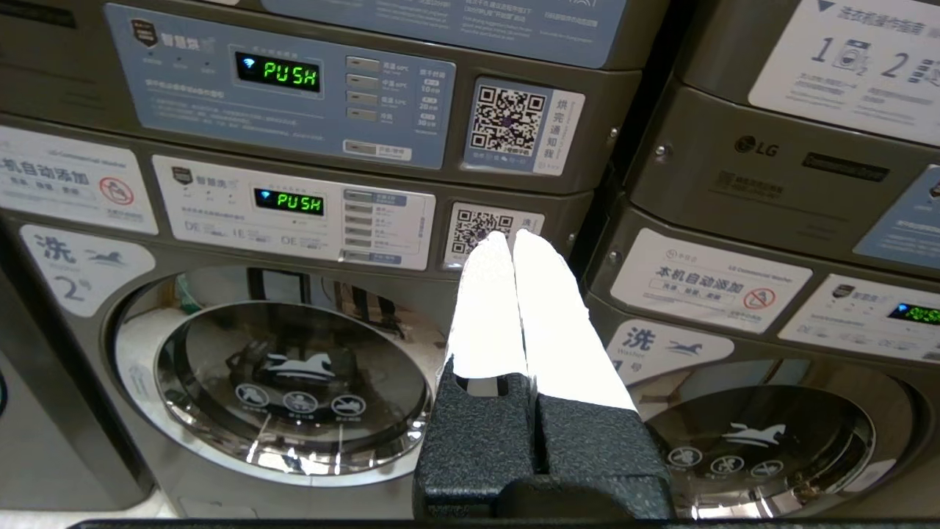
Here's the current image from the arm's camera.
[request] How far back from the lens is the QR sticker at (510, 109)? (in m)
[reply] 0.436 m
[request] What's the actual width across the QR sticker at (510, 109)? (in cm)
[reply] 6.3 cm
